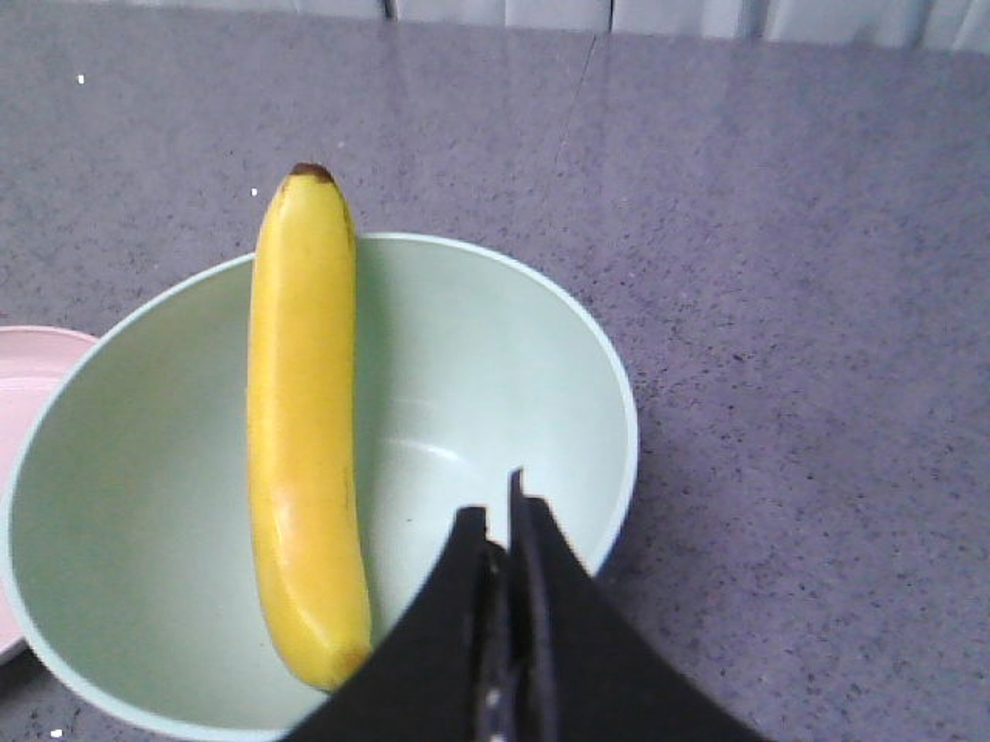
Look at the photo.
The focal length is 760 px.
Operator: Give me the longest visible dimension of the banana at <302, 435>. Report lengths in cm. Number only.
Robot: 18.2
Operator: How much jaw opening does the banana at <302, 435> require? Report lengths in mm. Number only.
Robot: 39
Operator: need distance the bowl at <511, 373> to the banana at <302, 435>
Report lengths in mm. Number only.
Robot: 89
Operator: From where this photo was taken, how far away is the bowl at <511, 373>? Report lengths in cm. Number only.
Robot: 31.9
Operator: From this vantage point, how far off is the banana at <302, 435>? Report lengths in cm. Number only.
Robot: 28.2
